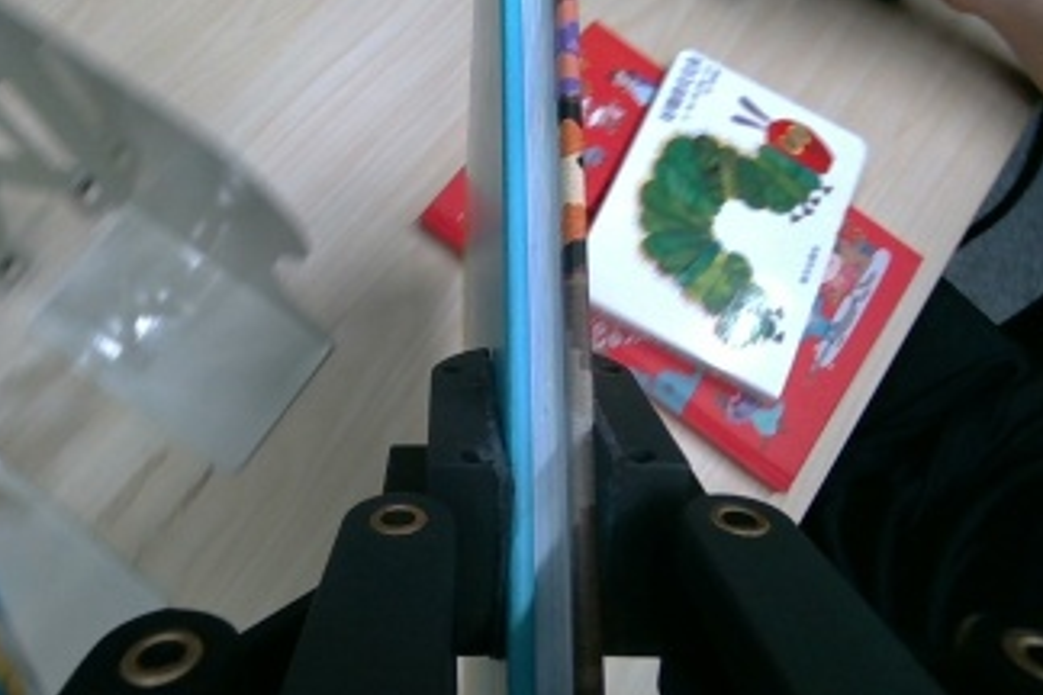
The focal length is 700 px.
The span of the picture book at <716, 223> from edge to edge is 12.5 cm.
The range from the camera to the picture book at <716, 223> is 38.6 cm.
